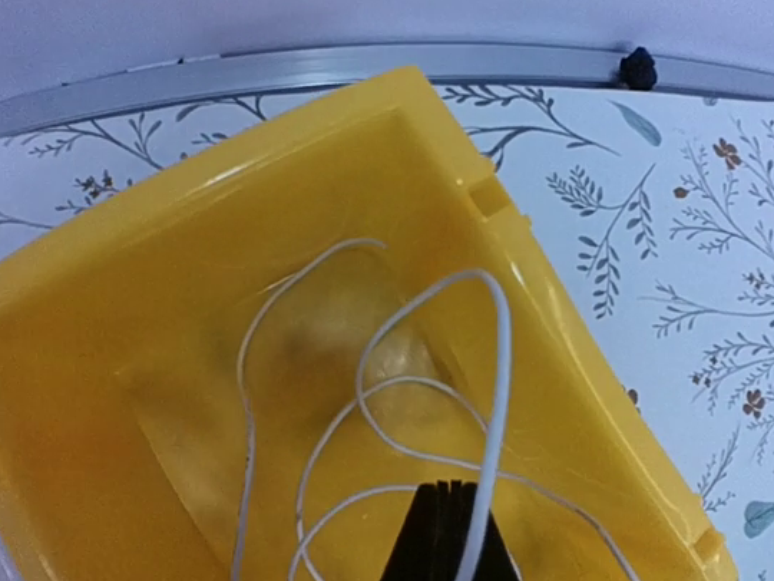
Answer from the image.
**To get rid of the part of the yellow bin @ (125,310) with a single half-width crop, which side should I cut away, right or left?**
Left

**If the hand sits mid-frame, which side of it, left or right, has more room to spare because of the yellow bin @ (125,310)?**
Right

